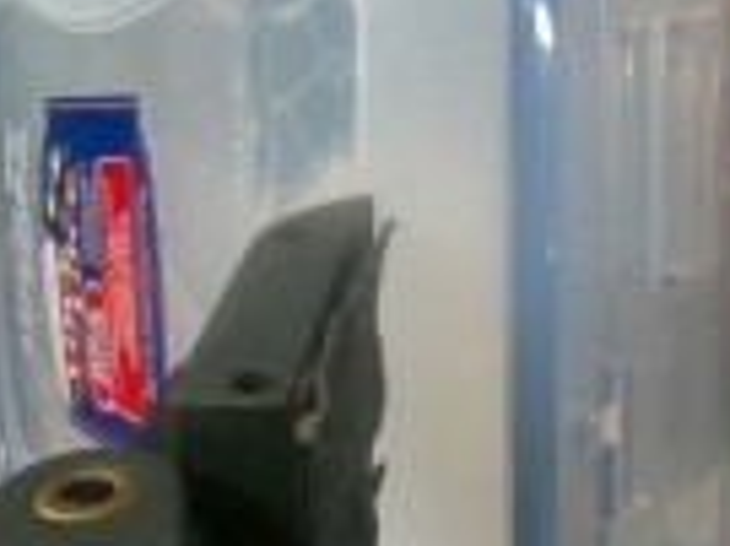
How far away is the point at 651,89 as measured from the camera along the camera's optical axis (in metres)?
0.091

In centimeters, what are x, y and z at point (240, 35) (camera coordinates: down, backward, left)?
(-3.3, -16.3, 1.7)

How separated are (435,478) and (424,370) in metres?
0.011

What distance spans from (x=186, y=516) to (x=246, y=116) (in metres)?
0.102

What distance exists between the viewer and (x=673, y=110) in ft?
0.301

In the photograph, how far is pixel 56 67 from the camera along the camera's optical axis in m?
0.220

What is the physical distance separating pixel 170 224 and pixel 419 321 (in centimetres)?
8.2

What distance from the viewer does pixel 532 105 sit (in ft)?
0.290

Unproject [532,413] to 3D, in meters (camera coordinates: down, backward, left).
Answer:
(0.011, -0.094, -0.014)

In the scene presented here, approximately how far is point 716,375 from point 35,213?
165 millimetres

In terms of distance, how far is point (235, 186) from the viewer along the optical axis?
171 mm

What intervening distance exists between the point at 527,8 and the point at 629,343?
28 mm

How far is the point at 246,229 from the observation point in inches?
6.63

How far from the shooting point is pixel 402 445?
12.2cm

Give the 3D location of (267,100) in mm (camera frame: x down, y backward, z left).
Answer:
(-23, -158, 12)

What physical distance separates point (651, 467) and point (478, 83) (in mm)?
35

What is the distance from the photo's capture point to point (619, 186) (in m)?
0.091

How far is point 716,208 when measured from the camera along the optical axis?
9.8cm
